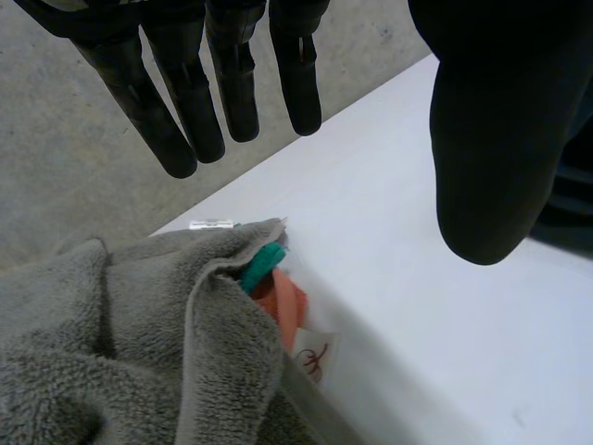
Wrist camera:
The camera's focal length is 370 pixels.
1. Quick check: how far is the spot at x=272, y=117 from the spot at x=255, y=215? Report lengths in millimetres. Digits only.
204
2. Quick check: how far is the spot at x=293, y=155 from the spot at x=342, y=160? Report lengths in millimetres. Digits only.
105
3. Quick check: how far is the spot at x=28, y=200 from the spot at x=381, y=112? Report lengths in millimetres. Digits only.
545
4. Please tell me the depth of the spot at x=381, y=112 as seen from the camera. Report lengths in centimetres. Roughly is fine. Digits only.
59
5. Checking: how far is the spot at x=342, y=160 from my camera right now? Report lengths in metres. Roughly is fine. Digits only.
0.52
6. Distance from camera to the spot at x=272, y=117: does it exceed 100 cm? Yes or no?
No.
